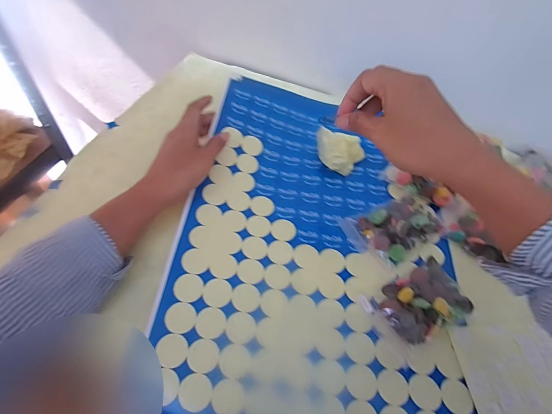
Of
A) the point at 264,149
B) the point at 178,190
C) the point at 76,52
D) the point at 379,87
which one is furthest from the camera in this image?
the point at 76,52

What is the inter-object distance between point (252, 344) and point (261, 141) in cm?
27.0

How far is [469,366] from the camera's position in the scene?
12.73 inches

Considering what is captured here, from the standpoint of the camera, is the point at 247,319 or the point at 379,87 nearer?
the point at 379,87

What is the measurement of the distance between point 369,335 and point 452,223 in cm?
18.4

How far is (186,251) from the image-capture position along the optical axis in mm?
353

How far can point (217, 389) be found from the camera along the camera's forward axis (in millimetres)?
289

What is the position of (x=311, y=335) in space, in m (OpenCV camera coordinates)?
(0.036, 0.128, 0.326)

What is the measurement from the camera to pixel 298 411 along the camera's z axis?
0.287 metres

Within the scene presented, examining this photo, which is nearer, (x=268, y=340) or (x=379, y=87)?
(x=379, y=87)

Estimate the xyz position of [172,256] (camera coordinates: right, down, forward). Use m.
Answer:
(-0.112, 0.054, 0.347)

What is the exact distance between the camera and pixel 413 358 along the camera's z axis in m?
0.318

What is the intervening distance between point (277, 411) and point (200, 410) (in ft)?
0.221

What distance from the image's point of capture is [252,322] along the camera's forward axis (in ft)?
1.059

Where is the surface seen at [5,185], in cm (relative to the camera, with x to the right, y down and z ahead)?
(-54.2, -4.4, 63.2)

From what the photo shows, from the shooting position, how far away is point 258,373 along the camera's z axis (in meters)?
0.301

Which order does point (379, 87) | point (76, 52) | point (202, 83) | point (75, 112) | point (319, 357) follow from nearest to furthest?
point (379, 87), point (319, 357), point (202, 83), point (76, 52), point (75, 112)

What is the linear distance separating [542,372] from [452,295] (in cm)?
10.6

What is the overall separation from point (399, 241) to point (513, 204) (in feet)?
0.540

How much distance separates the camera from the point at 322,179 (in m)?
0.444

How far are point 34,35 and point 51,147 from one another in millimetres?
256

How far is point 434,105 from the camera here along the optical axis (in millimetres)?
248

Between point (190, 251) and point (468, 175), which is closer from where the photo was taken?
point (468, 175)
